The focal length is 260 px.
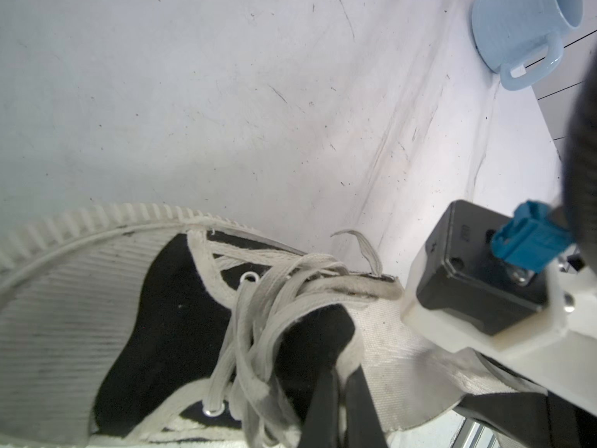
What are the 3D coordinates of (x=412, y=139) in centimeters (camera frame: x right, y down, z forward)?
(12.0, -8.2, 25.6)

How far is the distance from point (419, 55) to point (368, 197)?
0.539 feet

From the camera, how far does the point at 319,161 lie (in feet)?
0.715

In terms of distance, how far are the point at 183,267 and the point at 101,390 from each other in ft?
0.181

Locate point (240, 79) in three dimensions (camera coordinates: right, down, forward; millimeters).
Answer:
(-41, -99, 197)

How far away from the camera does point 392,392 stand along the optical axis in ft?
0.457

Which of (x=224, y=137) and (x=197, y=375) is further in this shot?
(x=224, y=137)

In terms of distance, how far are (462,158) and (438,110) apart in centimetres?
6.1

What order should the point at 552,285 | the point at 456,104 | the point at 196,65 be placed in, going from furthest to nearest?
1. the point at 456,104
2. the point at 196,65
3. the point at 552,285

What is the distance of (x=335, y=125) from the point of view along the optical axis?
0.225 metres

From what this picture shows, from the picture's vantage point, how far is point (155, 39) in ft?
0.589

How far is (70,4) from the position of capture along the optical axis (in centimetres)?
16.5

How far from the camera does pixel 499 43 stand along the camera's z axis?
0.916 feet

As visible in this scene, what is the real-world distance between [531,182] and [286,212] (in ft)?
1.266

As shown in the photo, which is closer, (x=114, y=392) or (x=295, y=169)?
(x=114, y=392)

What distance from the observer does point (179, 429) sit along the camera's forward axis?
0.403 feet

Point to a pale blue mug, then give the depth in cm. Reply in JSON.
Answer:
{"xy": [515, 33], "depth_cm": 26.1}

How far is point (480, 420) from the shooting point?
138 millimetres
